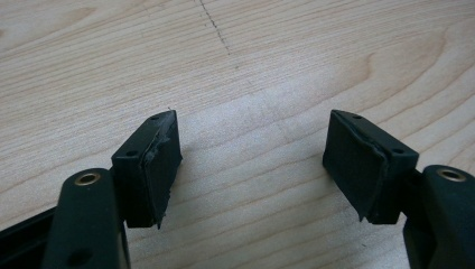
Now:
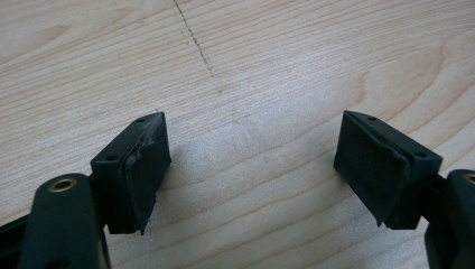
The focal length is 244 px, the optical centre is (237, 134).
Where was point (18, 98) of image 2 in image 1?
[50, 70]
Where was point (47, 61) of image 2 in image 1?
[76, 38]
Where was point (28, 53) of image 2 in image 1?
[58, 31]
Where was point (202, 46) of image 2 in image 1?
[219, 28]
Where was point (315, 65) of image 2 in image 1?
[324, 46]
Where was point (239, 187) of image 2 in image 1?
[255, 150]
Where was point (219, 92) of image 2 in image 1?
[235, 68]
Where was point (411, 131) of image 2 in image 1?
[414, 105]
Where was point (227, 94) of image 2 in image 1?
[244, 70]
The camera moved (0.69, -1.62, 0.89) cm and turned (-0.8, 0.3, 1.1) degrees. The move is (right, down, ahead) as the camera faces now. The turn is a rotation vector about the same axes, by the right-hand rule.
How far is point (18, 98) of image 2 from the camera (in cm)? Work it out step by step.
In image 1: (50, 70)
Lens distortion: small
Without the rotation = (50, 70) rotated by (0.8, -0.3, -1.1) degrees = (46, 70)
Parallax in x = 46 − 18 = 28 px
Pixels from centre = 46 − 237 = -191 px
Depth = (focal length × move right − pixels from centre × move ahead) / parallax = (244 × 0.69 − (-191) × 0.89) / 28 = (168.36 − (-169.99)) / 28 = 338.35 / 28 = 12.1 cm
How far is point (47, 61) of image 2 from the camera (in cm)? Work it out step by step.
In image 1: (76, 38)
Lens distortion: small
Without the rotation = (76, 38) rotated by (0.8, -0.3, -1.1) degrees = (71, 37)
Parallax in x = 71 − 47 = 24 px
Pixels from centre = 71 − 237 = -166 px
Depth = (focal length × move right − pixels from centre × move ahead) / parallax = (244 × 0.69 − (-166) × 0.89) / 24 = (168.36 − (-147.74)) / 24 = 316.1 / 24 = 13.2 cm
